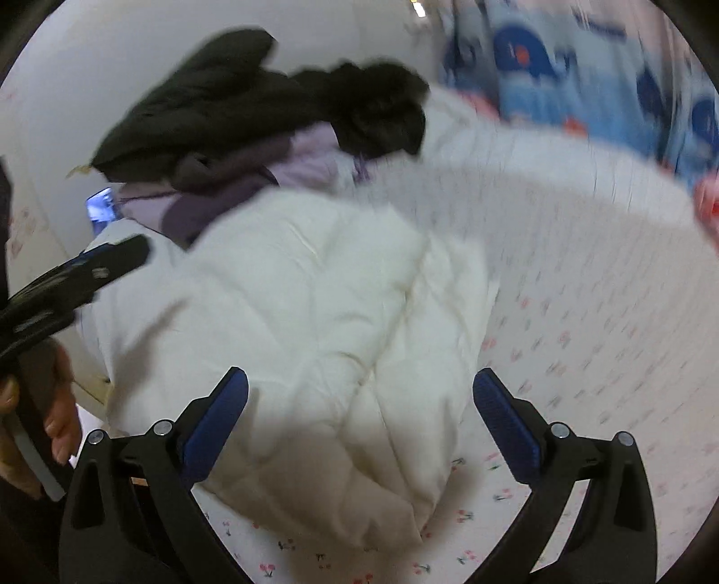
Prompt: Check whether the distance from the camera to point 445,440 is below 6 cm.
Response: no

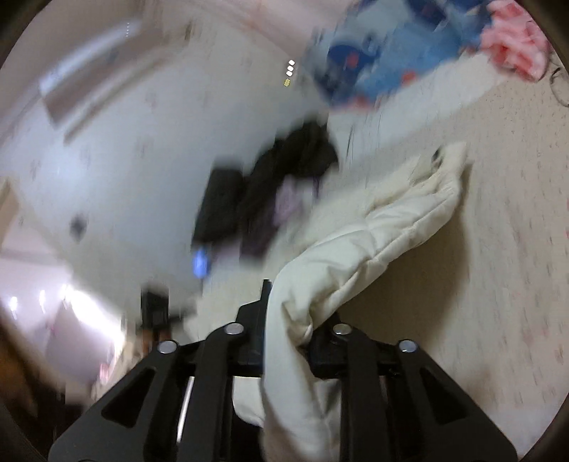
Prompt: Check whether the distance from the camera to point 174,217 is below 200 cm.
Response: yes

